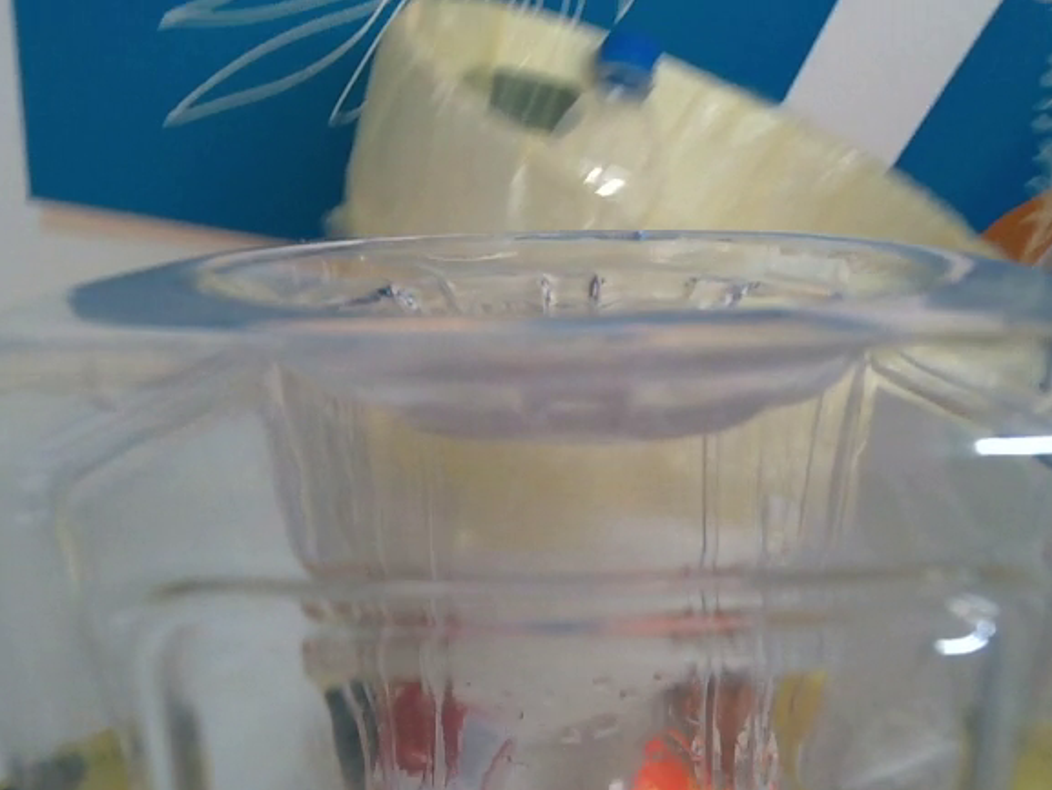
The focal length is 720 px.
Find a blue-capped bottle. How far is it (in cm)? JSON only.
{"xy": [608, 137], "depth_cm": 39.8}
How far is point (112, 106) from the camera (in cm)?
35.3
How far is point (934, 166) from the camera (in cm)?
55.4
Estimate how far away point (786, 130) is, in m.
0.386
